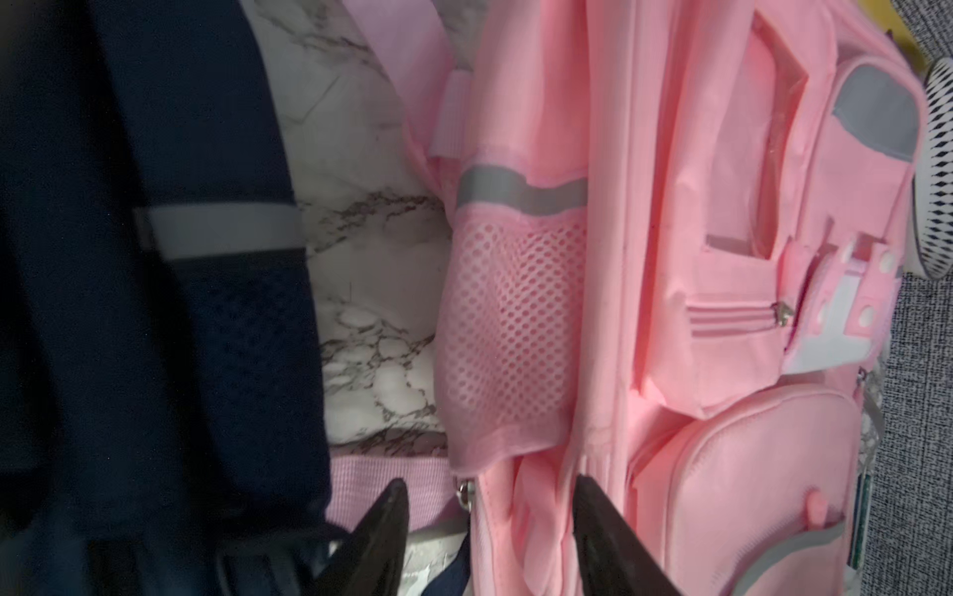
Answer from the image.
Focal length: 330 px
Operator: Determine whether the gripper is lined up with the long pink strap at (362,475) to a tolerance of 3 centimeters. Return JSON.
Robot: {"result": false}
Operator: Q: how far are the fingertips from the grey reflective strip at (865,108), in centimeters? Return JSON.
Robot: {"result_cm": 25.3}
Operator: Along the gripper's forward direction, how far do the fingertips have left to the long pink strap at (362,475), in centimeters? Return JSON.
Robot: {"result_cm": 2.7}
